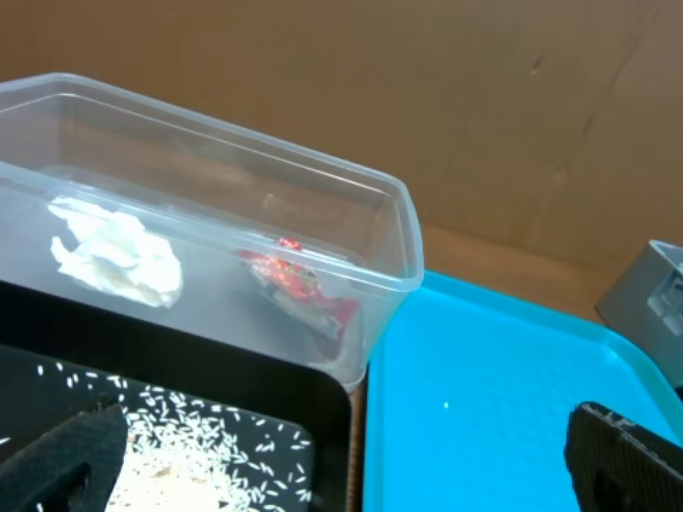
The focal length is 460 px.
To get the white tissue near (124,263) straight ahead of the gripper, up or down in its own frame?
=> Move the gripper down.
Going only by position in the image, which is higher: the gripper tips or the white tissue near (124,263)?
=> In the image, the white tissue near (124,263) appears higher than the gripper tips.
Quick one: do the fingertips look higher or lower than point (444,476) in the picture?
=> In the picture, the fingertips appear higher than point (444,476).
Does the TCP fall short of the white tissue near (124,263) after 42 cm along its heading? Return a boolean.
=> False
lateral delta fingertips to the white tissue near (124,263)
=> Roughly 13 cm left.
